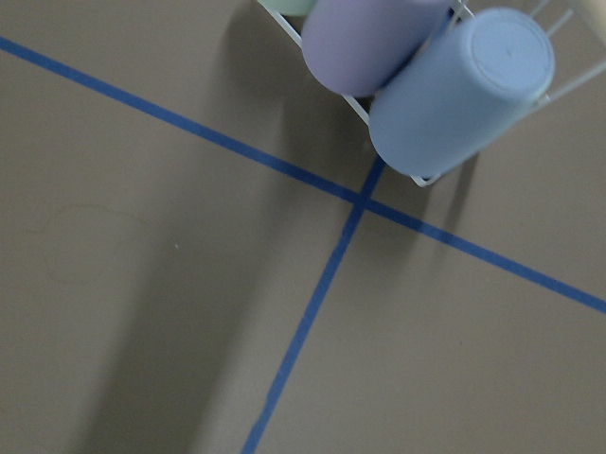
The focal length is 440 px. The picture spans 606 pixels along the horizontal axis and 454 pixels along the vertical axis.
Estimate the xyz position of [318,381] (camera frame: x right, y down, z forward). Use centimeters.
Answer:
(1.2, 12.6, 35.2)

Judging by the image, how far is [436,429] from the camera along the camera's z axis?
1.164 feet

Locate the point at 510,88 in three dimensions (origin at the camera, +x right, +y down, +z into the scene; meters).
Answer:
(0.103, -0.068, 0.216)

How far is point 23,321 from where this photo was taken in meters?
0.34

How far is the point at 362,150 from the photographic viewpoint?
1.173 feet

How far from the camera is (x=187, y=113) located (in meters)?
0.35

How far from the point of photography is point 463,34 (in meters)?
0.22

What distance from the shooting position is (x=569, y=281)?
1.189ft

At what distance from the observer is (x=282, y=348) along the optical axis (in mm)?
351

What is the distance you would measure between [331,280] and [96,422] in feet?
0.71

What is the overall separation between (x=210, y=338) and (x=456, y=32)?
0.897 ft

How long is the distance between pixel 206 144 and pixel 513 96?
0.743 feet

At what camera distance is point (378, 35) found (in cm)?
24.1

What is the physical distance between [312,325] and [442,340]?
0.350 ft

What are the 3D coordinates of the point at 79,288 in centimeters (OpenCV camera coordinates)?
(-17.7, 5.0, 34.6)

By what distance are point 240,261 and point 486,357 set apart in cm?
21.6

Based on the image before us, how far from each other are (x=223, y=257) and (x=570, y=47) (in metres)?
0.34

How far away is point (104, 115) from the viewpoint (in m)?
0.35
